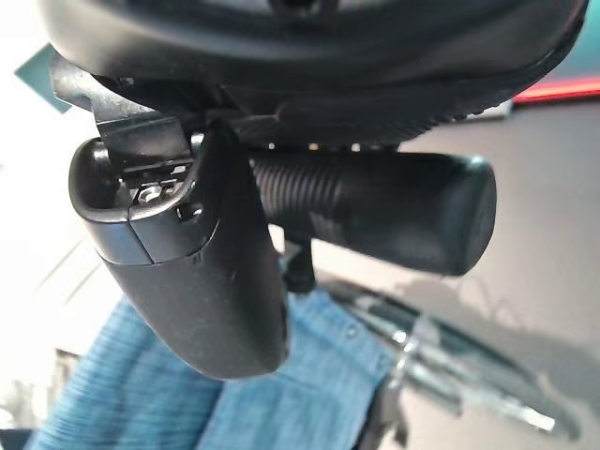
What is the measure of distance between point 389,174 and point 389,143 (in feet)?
0.04

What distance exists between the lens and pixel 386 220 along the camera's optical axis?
0.304 feet

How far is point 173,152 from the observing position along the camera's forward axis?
6.7 centimetres

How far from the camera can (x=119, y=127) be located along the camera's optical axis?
6.4cm

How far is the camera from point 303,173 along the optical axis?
4.36 inches

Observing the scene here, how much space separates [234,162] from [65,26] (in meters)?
0.04

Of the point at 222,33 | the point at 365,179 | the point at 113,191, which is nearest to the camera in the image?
the point at 222,33

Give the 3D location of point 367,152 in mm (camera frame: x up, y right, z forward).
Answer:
(30, 25, 102)

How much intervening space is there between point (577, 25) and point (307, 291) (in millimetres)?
129

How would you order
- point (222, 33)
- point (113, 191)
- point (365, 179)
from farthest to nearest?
point (365, 179)
point (113, 191)
point (222, 33)

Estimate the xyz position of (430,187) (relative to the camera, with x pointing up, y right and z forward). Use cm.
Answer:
(1.4, 4.1, 8.8)

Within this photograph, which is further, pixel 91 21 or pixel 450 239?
pixel 450 239

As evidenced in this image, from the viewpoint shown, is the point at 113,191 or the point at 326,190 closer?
the point at 113,191

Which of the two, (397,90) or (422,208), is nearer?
(397,90)

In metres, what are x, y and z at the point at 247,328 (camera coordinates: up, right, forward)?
(-0.029, -0.016, 0.087)

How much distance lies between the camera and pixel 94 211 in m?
0.06

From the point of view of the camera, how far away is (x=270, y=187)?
0.382 ft

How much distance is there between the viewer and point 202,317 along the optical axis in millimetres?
80

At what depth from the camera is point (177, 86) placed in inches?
2.42

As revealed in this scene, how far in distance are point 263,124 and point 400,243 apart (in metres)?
0.06

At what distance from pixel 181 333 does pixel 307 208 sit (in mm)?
61

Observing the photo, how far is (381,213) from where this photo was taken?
0.09m

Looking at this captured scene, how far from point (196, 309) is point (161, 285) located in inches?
0.47
